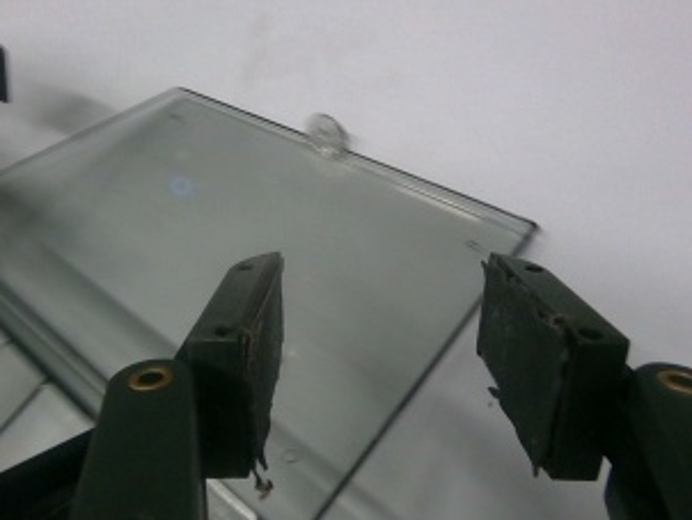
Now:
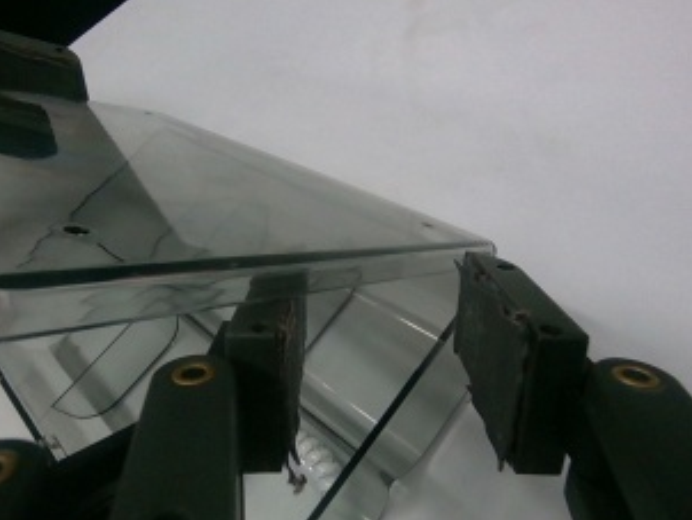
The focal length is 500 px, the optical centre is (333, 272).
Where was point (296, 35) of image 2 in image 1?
[127, 57]
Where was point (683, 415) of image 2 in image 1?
on the gripper
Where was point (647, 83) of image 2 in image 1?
[517, 179]
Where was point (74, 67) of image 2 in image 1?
moved
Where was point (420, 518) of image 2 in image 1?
out of view
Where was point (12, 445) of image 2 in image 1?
on the gripper
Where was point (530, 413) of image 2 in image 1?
on the gripper
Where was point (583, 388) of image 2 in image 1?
on the gripper
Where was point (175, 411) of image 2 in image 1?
on the gripper
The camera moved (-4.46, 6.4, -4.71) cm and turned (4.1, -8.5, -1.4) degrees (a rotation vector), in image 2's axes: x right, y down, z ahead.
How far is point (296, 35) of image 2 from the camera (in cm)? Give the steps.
Same point in image 1: (127, 57)
Lens distortion: small
With the camera's turn undone = (127, 57) rotated by (-4.1, 8.5, 1.4) degrees = (218, 103)
Parallax in x = 218 - 296 = -78 px
Pixels from centre = 218 - 333 = -115 px
Depth = (focal length * move right - pixels from centre * move ahead) / parallax = (500 * (-4.46) - (-115) * (-4.71)) / (-78) = (-2230 - 541.65) / (-78) = -2771.65 / (-78) = 35.5 cm
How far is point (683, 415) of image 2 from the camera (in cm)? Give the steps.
Same point in image 1: it moves with the camera, so can't triangulate
Estimated depth ≈ 6.2 cm
